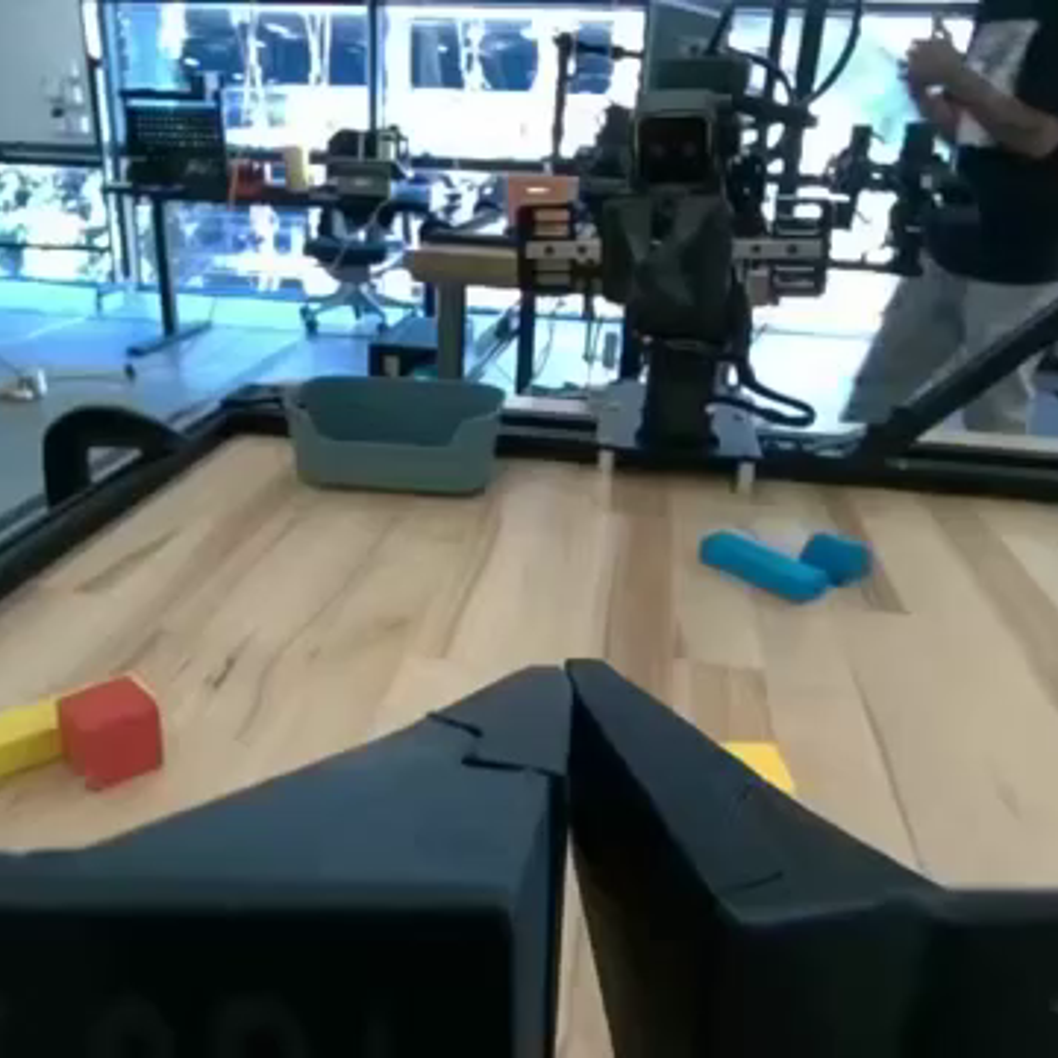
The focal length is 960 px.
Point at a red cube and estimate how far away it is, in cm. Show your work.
Pixel: (104, 715)
Edge pixels: (63, 748), (158, 717)
Span in the image = √((158 − 63)² + (748 − 717)²) = 100 px
True span ≈ 3.7 cm
Depth = focal length × true span / span in the image = 960 × 3.7 / 100 = 35.5 cm
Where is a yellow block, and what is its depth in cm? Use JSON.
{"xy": [13, 739], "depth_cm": 37.4}
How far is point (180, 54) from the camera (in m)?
4.236
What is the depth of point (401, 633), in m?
0.495
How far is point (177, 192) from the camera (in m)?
4.362
